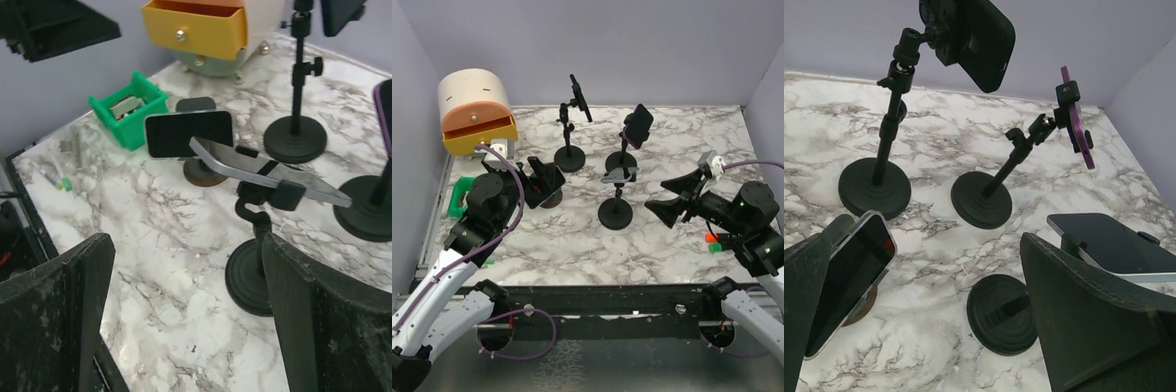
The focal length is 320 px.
is the small dark phone near (851, 281) on the gripper's right side

no

Report the depth value at the small dark phone near (851, 281). Report lengths in millimetres. A rough figure will do. Write numbers in words.

three hundred thirty-two millimetres

